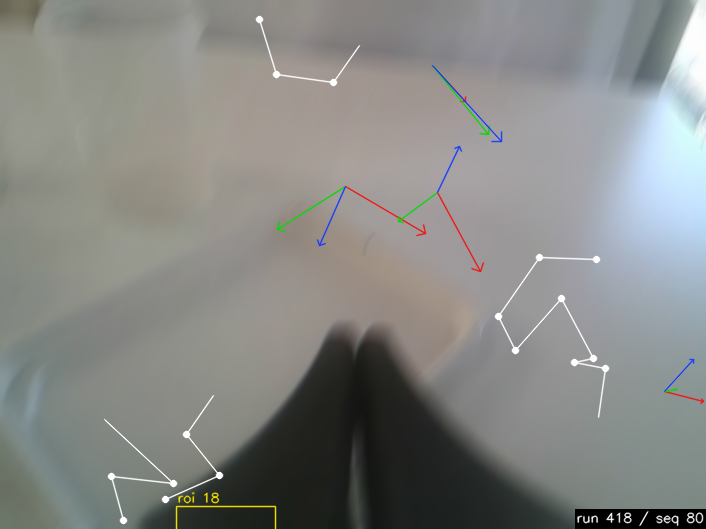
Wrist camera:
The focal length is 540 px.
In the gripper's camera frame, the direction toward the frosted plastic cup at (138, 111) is up.
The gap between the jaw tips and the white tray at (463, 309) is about 211 mm.
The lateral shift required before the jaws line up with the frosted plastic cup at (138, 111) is 126 mm left.
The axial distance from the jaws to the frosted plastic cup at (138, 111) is 233 mm.
